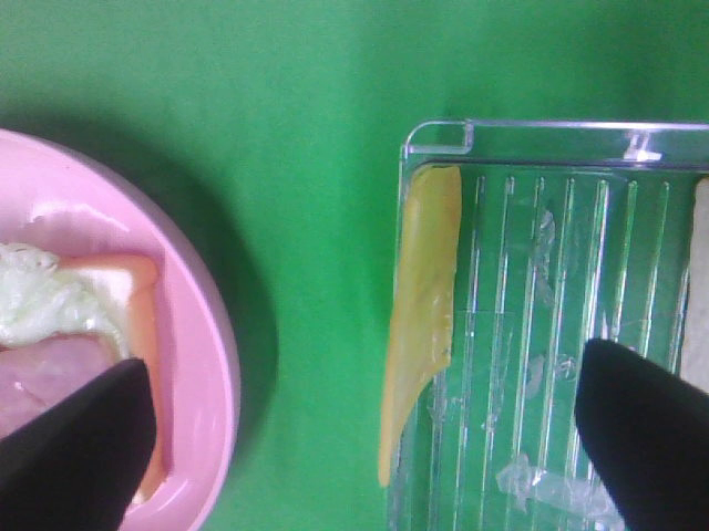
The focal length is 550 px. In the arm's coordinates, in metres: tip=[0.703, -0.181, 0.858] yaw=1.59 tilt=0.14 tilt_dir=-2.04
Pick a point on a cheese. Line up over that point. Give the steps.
Cheese: pixel (421, 299)
Spot straight below the gripper: (383, 240)
Offset right in the picture ≈ 0.016 m
Offset up in the picture ≈ -0.006 m
Picture right, in the arm's axes = (cos(yaw), sin(yaw)) = (cos(1.59), sin(1.59)) = (-0.019, 1.000)
Picture up, in the arm's axes = (-sin(yaw), cos(yaw)) = (-1.000, -0.019)
Move = offset right × picture right + offset up × picture up = 0.016 × (-0.019, 1.000) + (-0.006) × (-1.000, -0.019) = (0.006, 0.016) m
Goal = tip + move = (0.703, -0.181) + (0.006, 0.016) = (0.709, -0.165) m
Distance to move = √(0.006² + 0.016²) = 0.017 m
Lined up before the move (within 0.02 m)? 0.017 < 0.02, so yes
